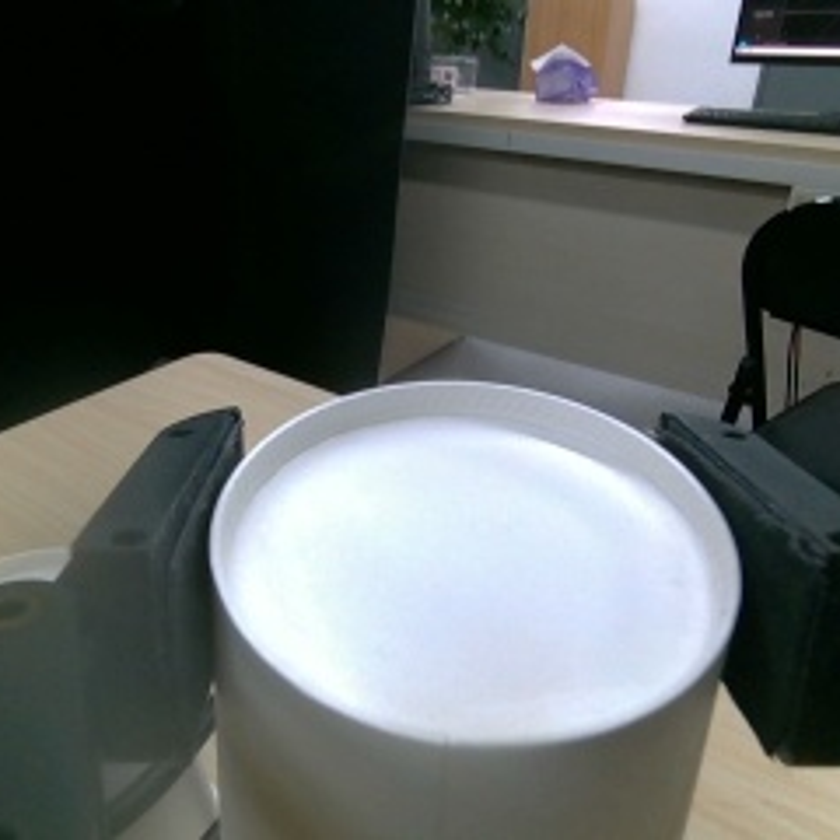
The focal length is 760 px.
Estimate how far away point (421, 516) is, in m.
0.087
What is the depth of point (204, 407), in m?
0.587
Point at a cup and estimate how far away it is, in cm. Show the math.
Pixel: (477, 579)
Endpoints: (218, 610), (733, 610)
Apparent span = 733 − 218 = 515 px
Physical span ≈ 5.0 cm
Depth = focal length × physical span ÷ apparent span = 760 × 5.0 ÷ 515 = 7.4 cm
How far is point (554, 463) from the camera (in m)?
0.094
